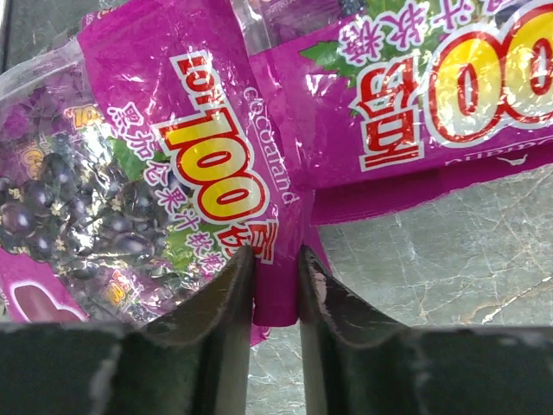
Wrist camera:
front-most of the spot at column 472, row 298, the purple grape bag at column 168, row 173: purple grape bag at column 168, row 173
